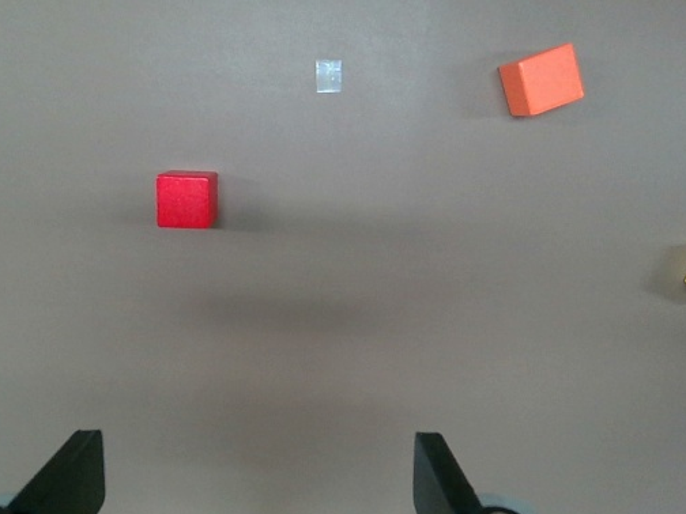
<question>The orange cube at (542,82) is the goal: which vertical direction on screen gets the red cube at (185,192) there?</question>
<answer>up</answer>
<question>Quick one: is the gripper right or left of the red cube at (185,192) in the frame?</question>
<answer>right</answer>
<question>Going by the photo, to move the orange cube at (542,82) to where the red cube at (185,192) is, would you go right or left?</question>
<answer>left</answer>
